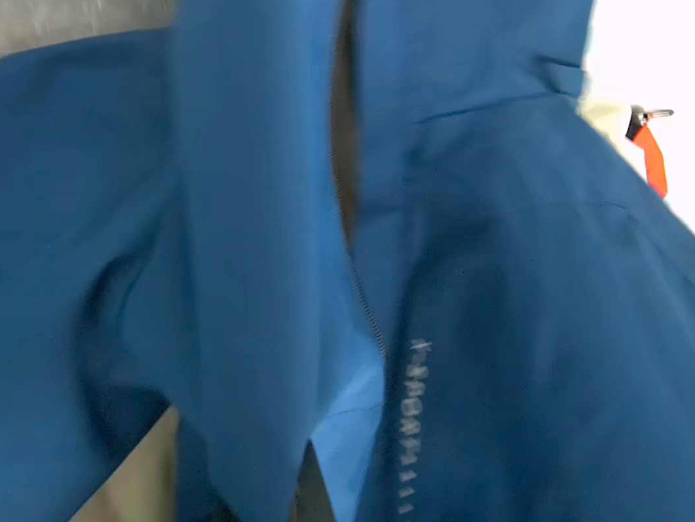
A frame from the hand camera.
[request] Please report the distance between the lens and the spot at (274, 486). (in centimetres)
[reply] 7.8 cm
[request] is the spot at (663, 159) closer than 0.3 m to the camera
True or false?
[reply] false
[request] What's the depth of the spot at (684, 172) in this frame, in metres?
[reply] 0.575 m
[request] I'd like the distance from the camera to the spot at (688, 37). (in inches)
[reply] 15.9 in
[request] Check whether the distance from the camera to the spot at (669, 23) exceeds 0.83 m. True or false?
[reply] false
